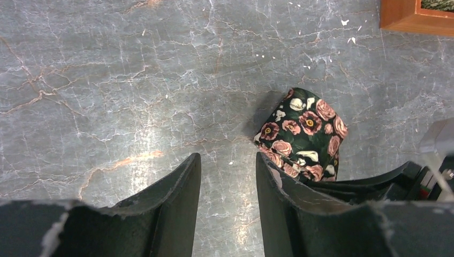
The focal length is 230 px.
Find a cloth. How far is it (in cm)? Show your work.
Location: (303, 132)
Edges: (272, 112), (338, 162)
Span in pixels = √((338 − 272)² + (162 − 112)²) = 83 px
Physical span ≈ 9.1 cm
Depth = focal length × physical span ÷ span in pixels = 230 × 9.1 ÷ 83 = 25.2 cm
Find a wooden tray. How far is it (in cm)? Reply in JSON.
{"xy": [404, 17], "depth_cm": 26.8}
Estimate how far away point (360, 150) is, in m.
0.308
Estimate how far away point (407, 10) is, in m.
0.263
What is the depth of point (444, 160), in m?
0.140
